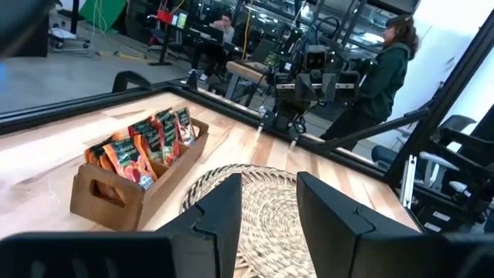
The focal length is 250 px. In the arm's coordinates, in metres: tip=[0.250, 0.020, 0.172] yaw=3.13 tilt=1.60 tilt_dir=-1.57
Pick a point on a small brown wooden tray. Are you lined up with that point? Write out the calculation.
Small brown wooden tray: pixel (126, 216)
Where the gripper would land if lowered straight down: below the picture
Error right in the picture ~ -0.092 m
Error up in the picture ~ 0.126 m
Picture right, in the arm's axes = (cos(yaw), sin(yaw)) = (cos(3.13), sin(3.13)) = (-1.000, 0.012)
Picture up, in the arm's axes = (-sin(yaw), cos(yaw)) = (-0.012, -1.000)
Move = error right * picture right + error up * picture up = -0.092 * (-1.000, 0.012) + 0.126 * (-0.012, -1.000) = (0.090, -0.127) m
Goal = tip + move = (0.250, 0.020) + (0.090, -0.127) = (0.340, -0.107) m
Length of the move = sqrt(0.090**2 + (-0.127)**2) = 0.156 m
Lined up (within 0.02 m)? 0.156 >= 0.02, so no
